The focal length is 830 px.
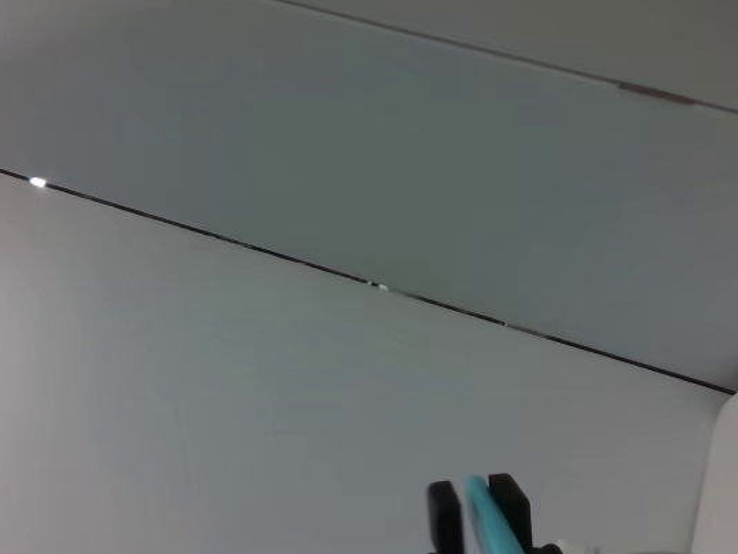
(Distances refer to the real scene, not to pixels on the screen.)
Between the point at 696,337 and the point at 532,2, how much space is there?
0.413 metres

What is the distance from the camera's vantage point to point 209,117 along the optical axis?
0.732 metres

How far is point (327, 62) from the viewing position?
24.08 inches

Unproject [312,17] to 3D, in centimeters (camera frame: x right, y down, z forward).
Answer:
(-3.9, -17.7, 57.5)

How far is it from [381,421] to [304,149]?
29.7 cm

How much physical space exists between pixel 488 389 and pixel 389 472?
0.440 feet

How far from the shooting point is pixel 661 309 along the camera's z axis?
0.760 m

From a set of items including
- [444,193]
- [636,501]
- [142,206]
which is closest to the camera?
[444,193]

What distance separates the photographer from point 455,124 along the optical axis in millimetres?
624

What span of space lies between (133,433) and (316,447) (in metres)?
0.189

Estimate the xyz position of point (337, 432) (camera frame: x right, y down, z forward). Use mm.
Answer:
(-32, 159, 847)

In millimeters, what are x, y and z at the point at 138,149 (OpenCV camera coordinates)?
(-229, -126, 826)

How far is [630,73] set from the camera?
1.716 feet

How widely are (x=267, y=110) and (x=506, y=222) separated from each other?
0.223 metres

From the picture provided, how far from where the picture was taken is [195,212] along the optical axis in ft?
2.988

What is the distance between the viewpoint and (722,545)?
2.367ft

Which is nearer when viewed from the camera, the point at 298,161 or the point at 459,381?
the point at 298,161

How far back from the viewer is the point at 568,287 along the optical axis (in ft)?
2.561

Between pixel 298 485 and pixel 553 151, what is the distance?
1.375 feet

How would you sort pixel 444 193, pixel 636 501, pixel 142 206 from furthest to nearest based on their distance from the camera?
1. pixel 142 206
2. pixel 636 501
3. pixel 444 193

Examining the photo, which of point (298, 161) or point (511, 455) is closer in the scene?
point (298, 161)

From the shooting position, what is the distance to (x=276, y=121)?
27.61 inches
